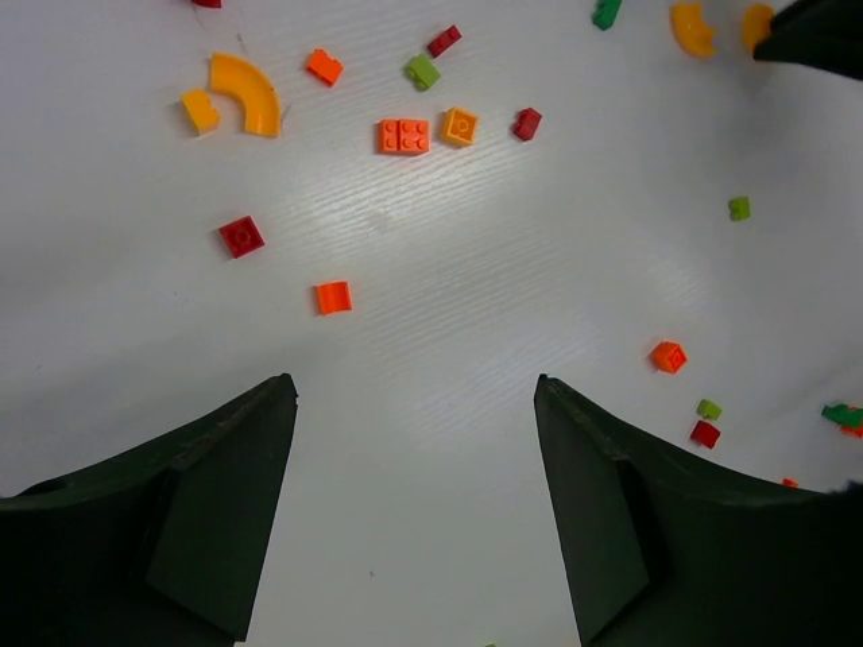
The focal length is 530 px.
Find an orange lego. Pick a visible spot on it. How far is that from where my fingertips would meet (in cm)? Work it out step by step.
Where the fingertips would meet: at (412, 389), depth ~ 14.9 cm
Orange lego: at (321, 66), depth ~ 26.0 cm
Forward = object depth - fingertip depth = 26.0 - 14.9 = 11.1 cm
Right of the fingertips ~ -5.0 cm
Down from the fingertips ~ -14.6 cm
Distance = sqrt(forward**2 + right**2 + down**2) = sqrt(11.1**2 + (-5.0)**2 + (-14.6)**2) = 19.0 cm
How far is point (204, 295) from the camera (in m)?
0.258
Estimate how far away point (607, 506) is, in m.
0.090
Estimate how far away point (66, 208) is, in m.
0.232
